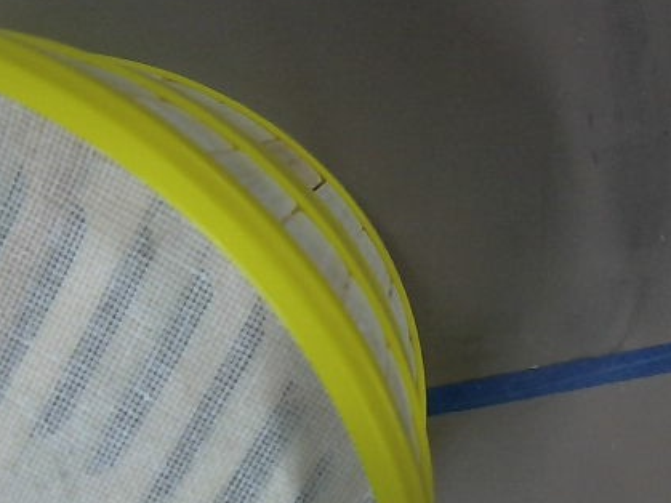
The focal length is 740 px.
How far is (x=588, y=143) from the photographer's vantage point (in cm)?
22.4

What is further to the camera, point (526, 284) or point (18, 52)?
point (526, 284)

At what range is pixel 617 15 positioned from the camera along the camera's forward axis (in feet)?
0.714

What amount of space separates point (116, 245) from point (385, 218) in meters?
0.104

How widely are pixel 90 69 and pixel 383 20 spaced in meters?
0.119

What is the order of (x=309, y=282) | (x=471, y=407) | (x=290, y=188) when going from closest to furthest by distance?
1. (x=309, y=282)
2. (x=290, y=188)
3. (x=471, y=407)

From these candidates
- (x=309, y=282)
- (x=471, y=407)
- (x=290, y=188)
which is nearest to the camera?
(x=309, y=282)

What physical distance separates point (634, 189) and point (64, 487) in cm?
17.9

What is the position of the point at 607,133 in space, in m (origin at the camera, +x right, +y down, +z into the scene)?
(0.083, -0.036, 0.223)

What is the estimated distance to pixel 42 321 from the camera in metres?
0.153

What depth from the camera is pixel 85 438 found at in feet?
0.515

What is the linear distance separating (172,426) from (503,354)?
0.399ft

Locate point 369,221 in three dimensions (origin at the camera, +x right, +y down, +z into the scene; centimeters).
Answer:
(1.1, -0.9, 23.3)

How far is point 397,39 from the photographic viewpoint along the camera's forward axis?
224 millimetres

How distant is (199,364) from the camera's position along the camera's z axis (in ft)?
0.496

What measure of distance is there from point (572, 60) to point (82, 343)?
0.523 feet

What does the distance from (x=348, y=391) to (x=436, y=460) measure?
0.147 m

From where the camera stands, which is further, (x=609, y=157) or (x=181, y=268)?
(x=609, y=157)

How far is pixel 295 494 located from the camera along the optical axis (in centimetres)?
15.4

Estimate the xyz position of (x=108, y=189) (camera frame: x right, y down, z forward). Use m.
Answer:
(-0.044, -0.012, 0.146)

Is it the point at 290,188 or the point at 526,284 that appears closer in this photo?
the point at 290,188

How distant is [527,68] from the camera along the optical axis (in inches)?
8.75

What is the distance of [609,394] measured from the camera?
0.778 feet
